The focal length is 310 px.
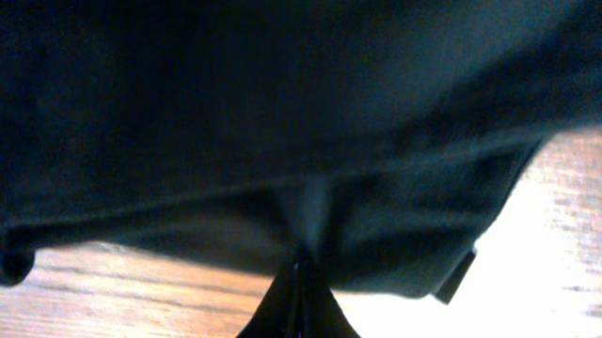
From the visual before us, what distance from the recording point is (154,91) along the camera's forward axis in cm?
8.5

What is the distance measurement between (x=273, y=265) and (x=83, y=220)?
0.205 ft

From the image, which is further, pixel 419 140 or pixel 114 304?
pixel 114 304

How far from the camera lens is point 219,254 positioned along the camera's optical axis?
0.10m

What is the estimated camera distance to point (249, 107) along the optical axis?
0.08 meters

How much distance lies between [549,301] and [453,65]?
8.4 centimetres

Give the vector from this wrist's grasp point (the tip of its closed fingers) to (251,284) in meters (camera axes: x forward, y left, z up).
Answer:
(0.008, 0.016, -0.004)

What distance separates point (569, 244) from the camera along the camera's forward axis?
91 millimetres

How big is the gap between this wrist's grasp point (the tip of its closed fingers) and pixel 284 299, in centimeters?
2.7

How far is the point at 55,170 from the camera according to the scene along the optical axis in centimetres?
9.6

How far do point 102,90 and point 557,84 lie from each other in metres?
0.12

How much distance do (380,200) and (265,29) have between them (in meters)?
0.06

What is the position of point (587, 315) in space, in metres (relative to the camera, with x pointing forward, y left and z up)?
(0.099, -0.094, -0.048)

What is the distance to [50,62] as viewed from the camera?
0.08 m

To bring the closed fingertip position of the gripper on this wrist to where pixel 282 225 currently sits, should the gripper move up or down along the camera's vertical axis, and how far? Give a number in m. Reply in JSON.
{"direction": "up", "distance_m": 0.017}

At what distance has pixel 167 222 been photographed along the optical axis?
0.314 feet

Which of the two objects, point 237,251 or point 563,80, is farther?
point 237,251

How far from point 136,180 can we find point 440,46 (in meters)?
0.09

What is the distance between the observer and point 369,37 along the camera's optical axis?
0.07 meters

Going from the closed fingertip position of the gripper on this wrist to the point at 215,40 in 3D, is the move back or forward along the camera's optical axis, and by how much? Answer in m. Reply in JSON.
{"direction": "back", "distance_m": 0.017}

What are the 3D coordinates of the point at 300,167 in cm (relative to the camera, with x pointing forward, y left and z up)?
(8.6, -0.1, 0.0)

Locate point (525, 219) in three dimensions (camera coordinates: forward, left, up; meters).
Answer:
(0.089, -0.067, -0.015)

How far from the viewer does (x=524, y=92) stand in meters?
0.08

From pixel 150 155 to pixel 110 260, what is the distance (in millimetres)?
42
